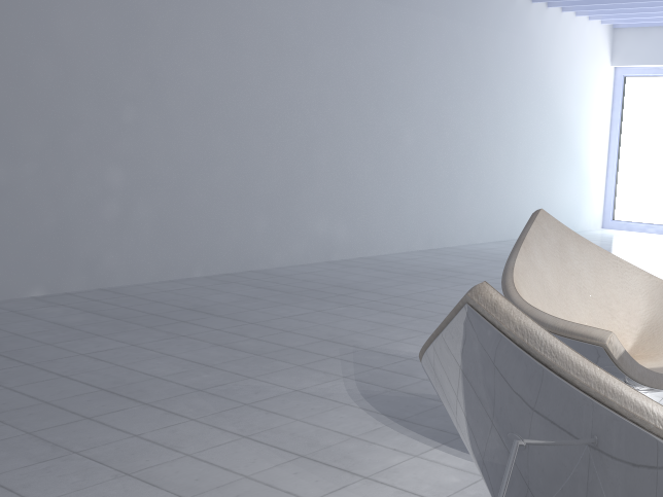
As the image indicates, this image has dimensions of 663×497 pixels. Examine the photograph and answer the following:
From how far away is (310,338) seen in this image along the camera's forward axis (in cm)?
449

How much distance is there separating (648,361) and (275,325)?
2139 millimetres

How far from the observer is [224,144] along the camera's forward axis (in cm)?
628

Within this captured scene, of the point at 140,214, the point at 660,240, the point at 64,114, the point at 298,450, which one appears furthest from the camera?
the point at 660,240

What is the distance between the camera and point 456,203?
8674 mm

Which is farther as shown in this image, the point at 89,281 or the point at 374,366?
the point at 89,281

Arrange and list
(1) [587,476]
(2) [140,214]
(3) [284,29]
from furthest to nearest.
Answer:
(3) [284,29] → (2) [140,214] → (1) [587,476]

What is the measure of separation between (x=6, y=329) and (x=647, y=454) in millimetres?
3600

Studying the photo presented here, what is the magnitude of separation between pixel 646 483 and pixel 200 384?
2.36 meters

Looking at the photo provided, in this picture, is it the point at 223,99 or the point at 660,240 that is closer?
the point at 223,99

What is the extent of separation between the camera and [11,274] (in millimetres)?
5138

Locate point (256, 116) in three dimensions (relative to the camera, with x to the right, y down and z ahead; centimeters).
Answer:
(-53, -93, 648)

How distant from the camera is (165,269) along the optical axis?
599cm

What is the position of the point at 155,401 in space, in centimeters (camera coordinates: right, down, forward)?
(-64, 56, 333)

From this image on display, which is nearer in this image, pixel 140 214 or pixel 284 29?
pixel 140 214

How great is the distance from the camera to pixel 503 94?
9139 millimetres

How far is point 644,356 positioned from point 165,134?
3.62 meters

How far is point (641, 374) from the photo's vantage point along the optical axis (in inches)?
106

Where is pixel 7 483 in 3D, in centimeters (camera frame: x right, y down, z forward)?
(-89, 65, 253)

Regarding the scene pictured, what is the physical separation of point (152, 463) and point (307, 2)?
474 cm

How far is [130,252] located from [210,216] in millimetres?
702

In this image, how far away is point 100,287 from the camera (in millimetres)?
5609

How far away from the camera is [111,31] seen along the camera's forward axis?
17.9 ft
